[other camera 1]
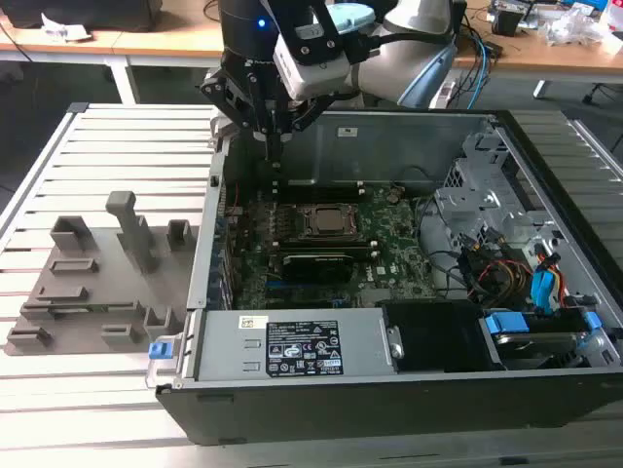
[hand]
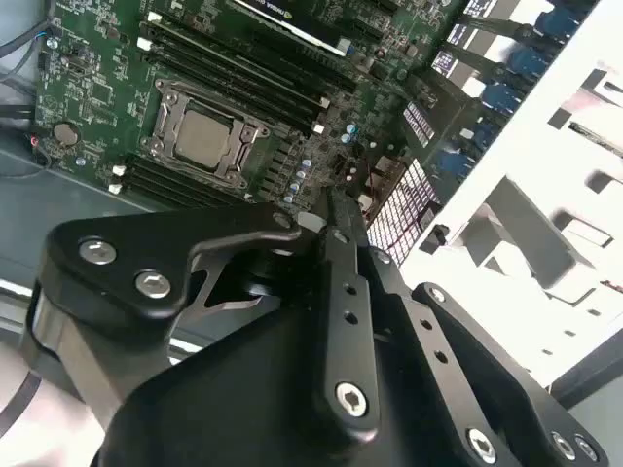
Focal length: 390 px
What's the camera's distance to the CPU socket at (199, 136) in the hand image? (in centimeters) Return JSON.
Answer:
{"result_cm": 33.6}
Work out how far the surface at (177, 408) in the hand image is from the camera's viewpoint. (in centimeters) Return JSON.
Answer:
{"result_cm": 5.8}
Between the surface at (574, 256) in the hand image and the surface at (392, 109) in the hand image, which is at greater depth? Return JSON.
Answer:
{"result": "surface at (392, 109) in the hand image"}
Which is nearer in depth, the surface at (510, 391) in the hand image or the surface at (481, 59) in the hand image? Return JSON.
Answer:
{"result": "surface at (510, 391) in the hand image"}
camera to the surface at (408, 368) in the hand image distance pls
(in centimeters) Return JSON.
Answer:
{"result_cm": 8.5}
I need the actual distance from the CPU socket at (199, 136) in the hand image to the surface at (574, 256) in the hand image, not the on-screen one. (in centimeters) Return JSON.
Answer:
{"result_cm": 30.2}
